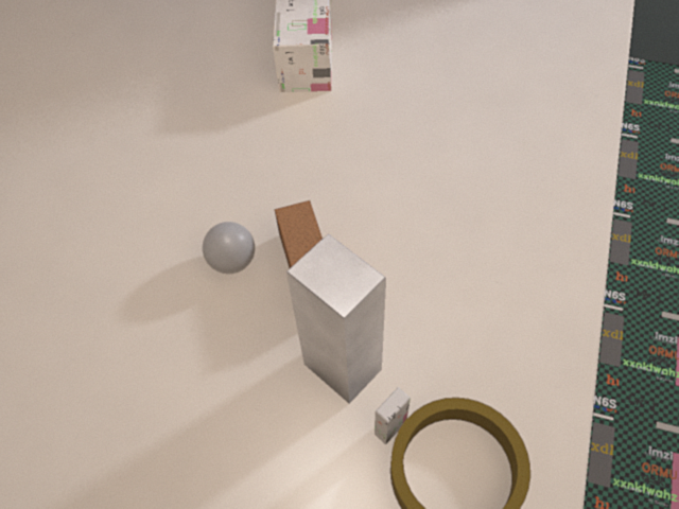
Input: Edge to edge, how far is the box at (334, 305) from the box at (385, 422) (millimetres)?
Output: 29 mm
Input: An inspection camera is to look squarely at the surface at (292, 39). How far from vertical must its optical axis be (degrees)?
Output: 1 degree
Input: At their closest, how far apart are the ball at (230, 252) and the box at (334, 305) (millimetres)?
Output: 88 mm
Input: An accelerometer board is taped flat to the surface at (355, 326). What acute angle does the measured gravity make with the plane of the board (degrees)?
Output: 0 degrees
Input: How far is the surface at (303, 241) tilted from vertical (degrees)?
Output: 90 degrees
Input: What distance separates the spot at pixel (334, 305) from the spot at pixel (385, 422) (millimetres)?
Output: 107 mm
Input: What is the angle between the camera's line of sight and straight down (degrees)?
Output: 32 degrees
